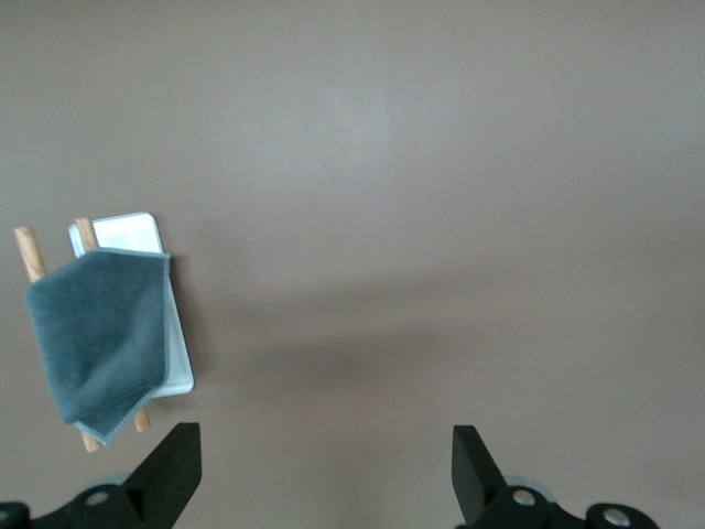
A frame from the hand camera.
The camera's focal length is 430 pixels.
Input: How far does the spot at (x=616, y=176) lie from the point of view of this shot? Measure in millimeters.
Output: Approximately 526 millimetres
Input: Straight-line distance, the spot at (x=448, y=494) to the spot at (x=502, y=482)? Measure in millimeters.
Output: Approximately 563 millimetres
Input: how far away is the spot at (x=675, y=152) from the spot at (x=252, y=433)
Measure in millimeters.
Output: Approximately 653 millimetres
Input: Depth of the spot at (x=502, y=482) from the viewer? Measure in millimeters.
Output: Approximately 113 millimetres
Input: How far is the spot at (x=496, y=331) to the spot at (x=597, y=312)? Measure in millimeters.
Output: Approximately 135 millimetres
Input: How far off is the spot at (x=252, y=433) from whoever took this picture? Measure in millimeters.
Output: Approximately 583 millimetres
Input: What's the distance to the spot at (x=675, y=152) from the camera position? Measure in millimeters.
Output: Approximately 521 millimetres
